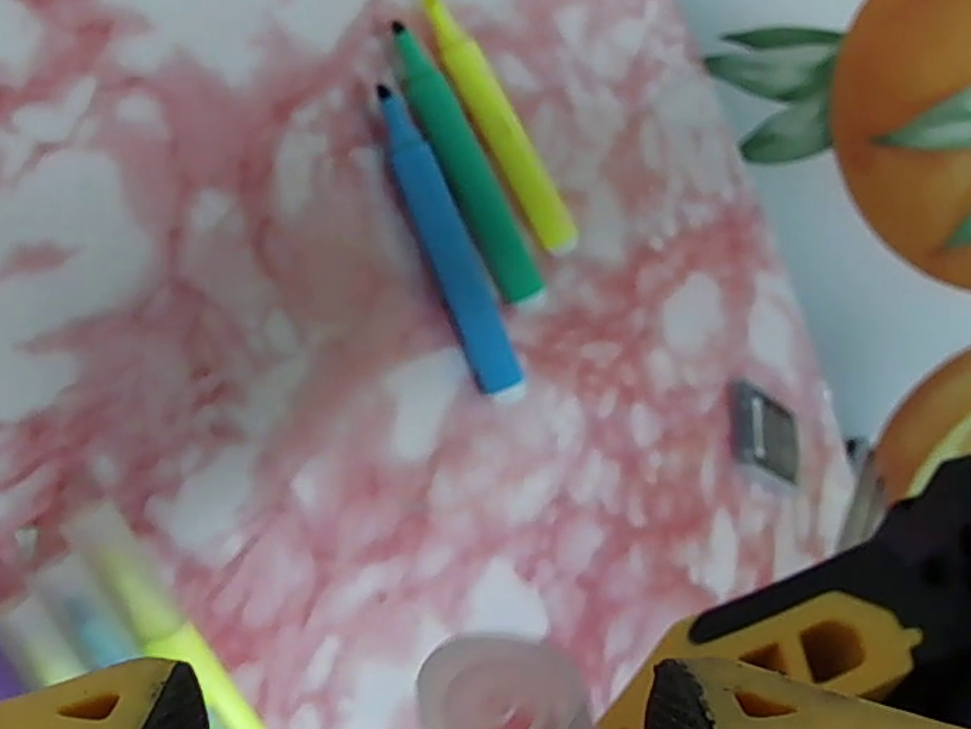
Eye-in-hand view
A caption banner slides in from one edge of the photo. From which edge, top or bottom, must it come to cover the green pen at 483,202 before the yellow pen at 464,66? -> bottom
A scan reads the image's pixels row by row starting from the top. Which does it reach first, the yellow pen at 464,66 or the green pen at 483,202? -> the yellow pen
